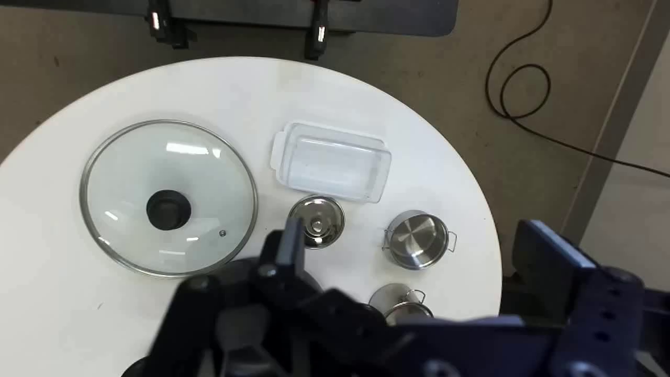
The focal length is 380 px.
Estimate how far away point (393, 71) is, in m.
1.279
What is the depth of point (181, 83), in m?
0.530
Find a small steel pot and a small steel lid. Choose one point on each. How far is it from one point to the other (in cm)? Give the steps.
Small steel pot: at (415, 240), depth ≈ 58.2 cm
Small steel lid: at (317, 220), depth ≈ 59.1 cm
Gap across the image ≈ 15.3 cm
Depth gap = 59.1 - 58.2 = 0.9 cm
Straight-line distance = √(gap across the image² + depth gap²) = √(15.3² + 0.9²) = 15.3 cm
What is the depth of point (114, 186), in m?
0.557
